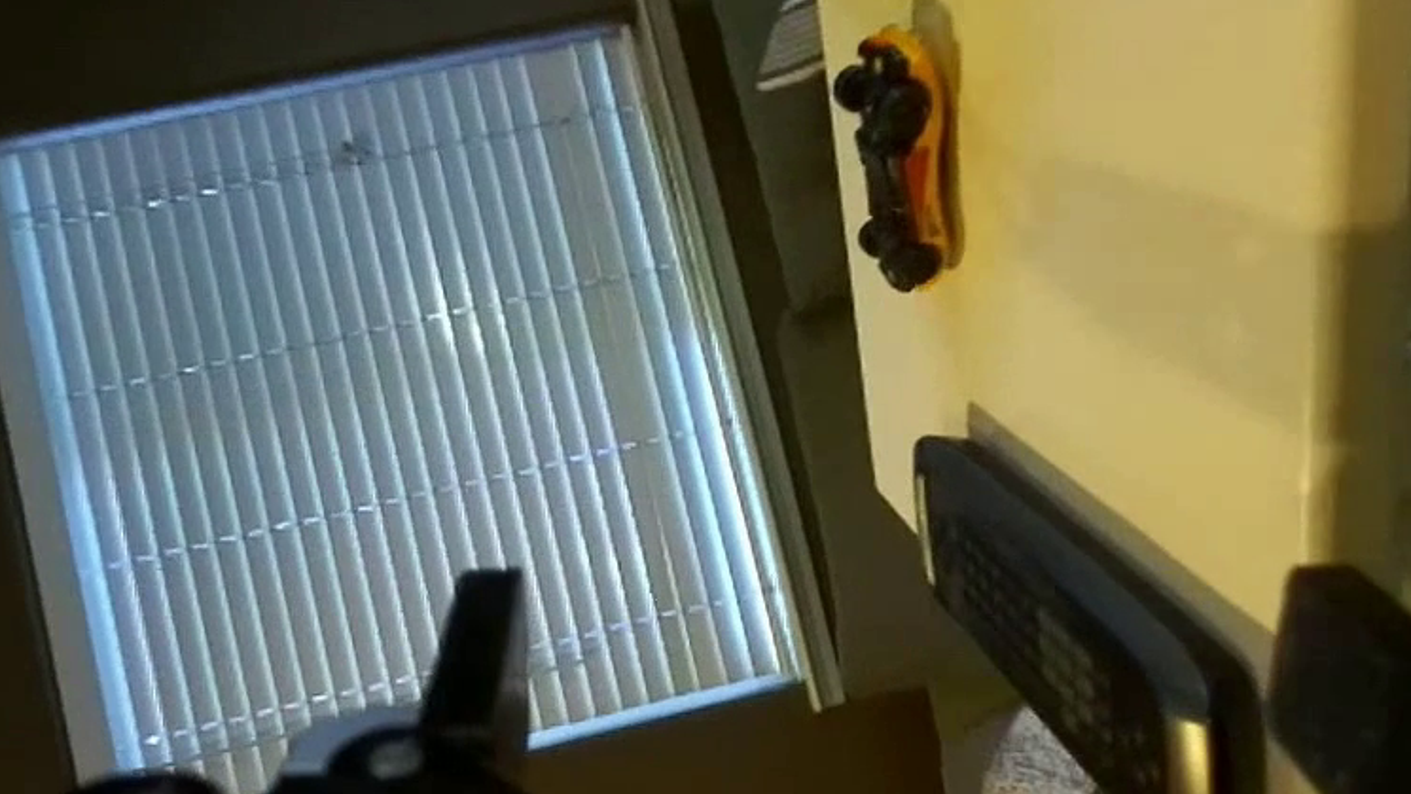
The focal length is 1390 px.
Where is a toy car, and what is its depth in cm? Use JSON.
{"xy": [887, 86], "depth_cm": 36.2}
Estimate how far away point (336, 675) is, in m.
2.168
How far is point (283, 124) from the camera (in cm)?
227.4
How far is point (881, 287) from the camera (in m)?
0.455
